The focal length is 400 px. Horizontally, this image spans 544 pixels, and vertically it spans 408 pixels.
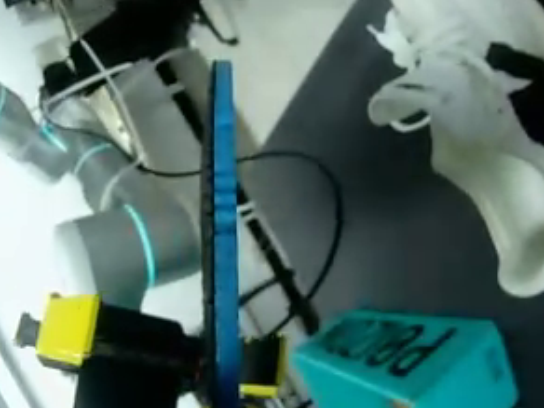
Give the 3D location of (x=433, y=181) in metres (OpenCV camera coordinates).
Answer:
(0.187, -0.030, 0.431)

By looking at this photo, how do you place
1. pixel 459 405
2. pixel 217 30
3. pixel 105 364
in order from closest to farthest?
pixel 105 364 → pixel 459 405 → pixel 217 30

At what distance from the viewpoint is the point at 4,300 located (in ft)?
8.598

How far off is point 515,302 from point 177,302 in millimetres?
2892

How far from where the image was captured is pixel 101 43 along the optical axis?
5.450 ft

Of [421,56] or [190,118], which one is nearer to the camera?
[421,56]

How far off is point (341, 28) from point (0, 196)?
3.358m

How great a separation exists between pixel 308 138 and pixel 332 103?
0.111 metres

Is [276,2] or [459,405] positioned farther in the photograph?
[276,2]

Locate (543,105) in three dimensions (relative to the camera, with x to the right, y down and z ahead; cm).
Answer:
(18.7, -7.5, 21.9)

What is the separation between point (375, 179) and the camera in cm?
53.2

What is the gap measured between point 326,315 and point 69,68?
5.344 feet

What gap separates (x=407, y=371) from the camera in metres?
0.423

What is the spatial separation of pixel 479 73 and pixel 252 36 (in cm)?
203.8

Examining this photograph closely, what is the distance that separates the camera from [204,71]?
2879mm

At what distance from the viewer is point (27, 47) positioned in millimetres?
3165

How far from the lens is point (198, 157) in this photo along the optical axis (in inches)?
134.98

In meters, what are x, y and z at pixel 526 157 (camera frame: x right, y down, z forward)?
(0.161, -0.035, 0.211)

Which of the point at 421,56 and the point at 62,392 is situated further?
the point at 62,392

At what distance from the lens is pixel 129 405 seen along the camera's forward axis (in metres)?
0.200

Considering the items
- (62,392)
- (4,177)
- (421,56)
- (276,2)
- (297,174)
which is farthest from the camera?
(4,177)

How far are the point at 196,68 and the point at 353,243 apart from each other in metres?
2.684

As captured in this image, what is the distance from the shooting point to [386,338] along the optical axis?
54.9 centimetres
